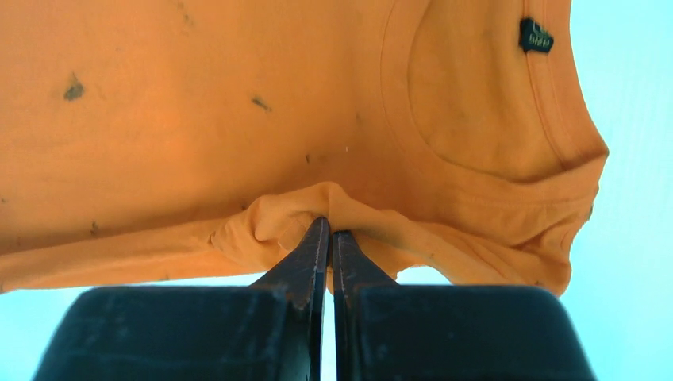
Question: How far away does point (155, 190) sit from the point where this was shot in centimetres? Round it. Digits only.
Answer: 27

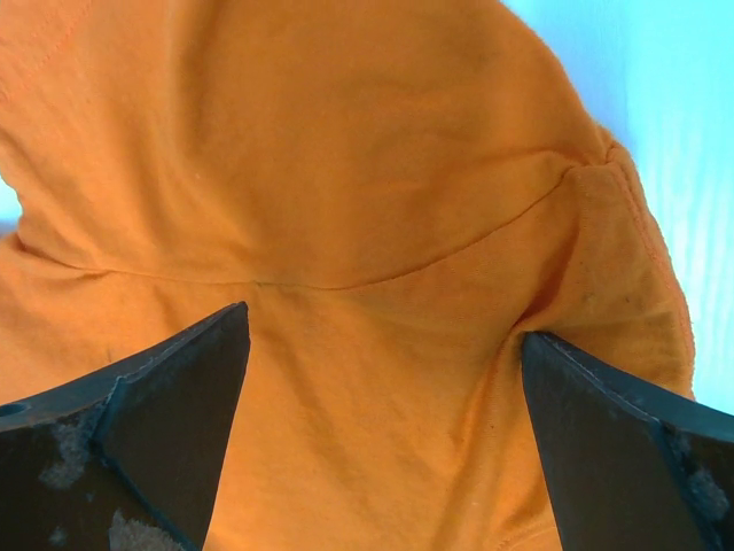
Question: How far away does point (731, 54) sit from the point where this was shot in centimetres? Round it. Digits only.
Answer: 11

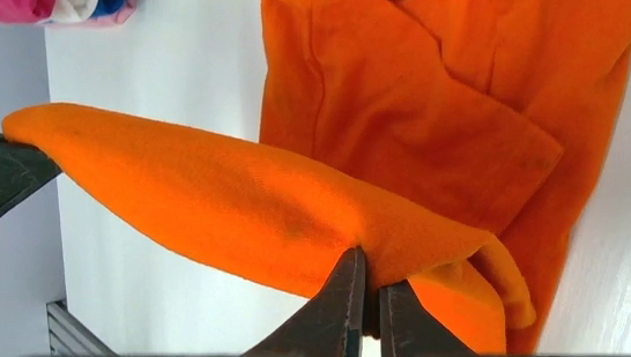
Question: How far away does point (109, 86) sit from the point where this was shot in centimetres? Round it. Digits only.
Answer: 55

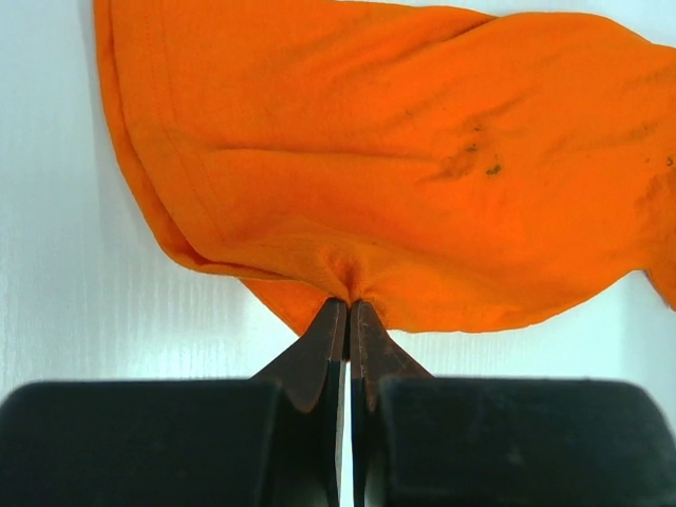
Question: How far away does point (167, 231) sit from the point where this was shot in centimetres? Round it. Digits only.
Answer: 22

